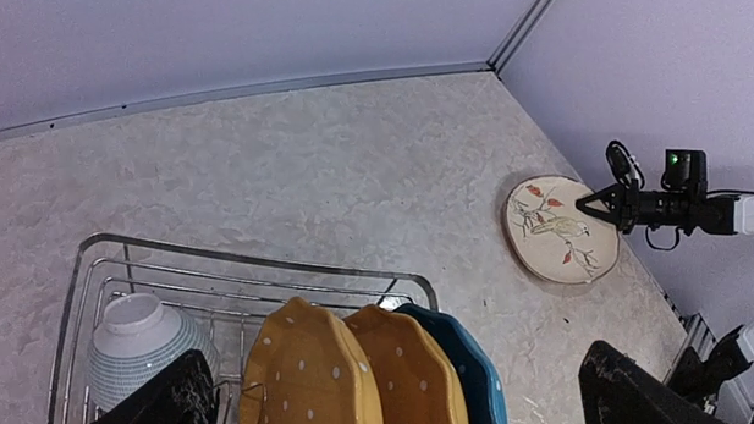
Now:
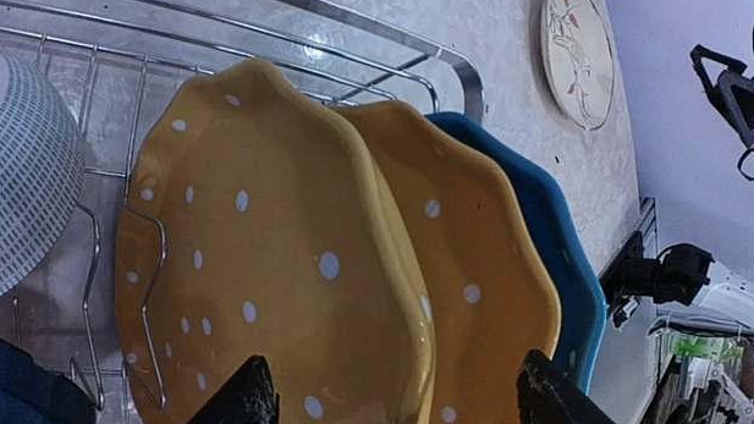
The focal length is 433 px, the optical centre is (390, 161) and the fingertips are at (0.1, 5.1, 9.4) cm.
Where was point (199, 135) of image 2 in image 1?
[278, 344]
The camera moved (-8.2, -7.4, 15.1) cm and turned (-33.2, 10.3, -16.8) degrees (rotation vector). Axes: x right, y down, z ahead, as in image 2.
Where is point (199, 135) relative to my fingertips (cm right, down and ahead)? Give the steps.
In image 1: (278, 344)
Lens distortion: too large to triangulate
Depth ≈ 16.8 cm
Right of the camera ≈ -7.9 cm
Down from the camera ≈ -1.1 cm
Offset = (right, down, depth) - fingertips = (-7.9, -1.1, 16.8) - (0.1, 5.1, 9.4) = (-8.0, -6.2, 7.4) cm
Between the fingers? no
